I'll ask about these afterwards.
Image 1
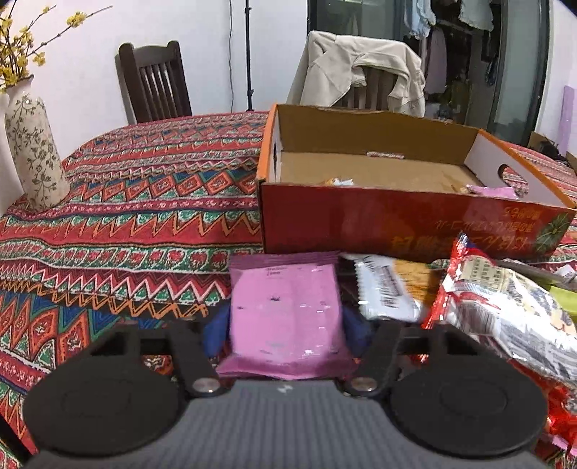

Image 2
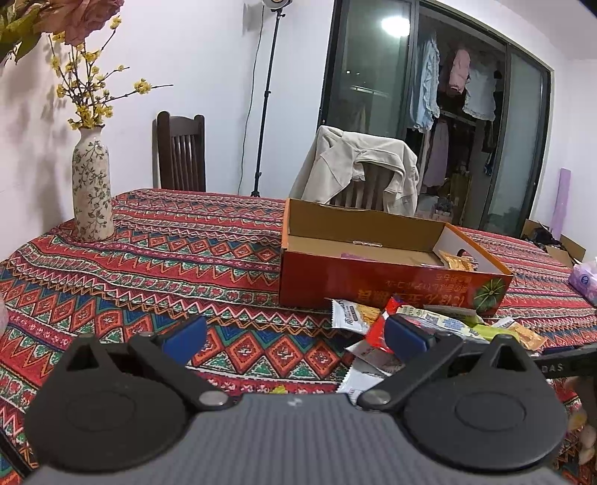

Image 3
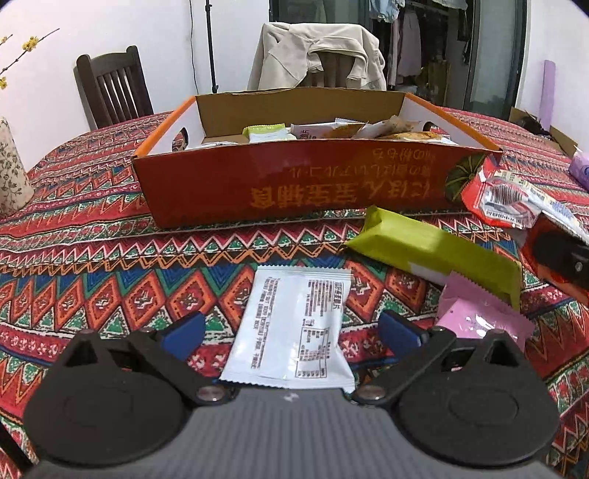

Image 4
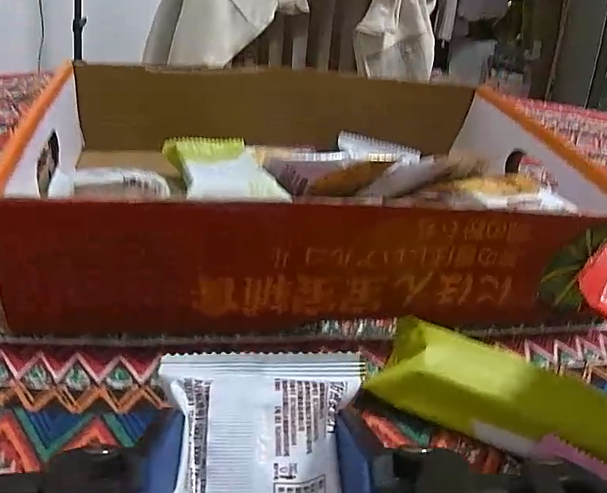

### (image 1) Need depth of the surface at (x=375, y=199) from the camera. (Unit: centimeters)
15.4 cm

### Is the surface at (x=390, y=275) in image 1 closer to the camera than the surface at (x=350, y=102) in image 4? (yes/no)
Yes

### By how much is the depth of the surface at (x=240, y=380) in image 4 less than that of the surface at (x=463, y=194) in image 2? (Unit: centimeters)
340.9 cm

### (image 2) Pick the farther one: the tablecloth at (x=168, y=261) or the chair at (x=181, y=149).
The chair

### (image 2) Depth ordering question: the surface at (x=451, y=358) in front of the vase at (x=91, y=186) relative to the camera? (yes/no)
Yes

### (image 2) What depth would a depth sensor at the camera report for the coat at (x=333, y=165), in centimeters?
121.4 cm

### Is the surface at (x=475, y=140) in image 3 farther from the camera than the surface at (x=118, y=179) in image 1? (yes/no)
No

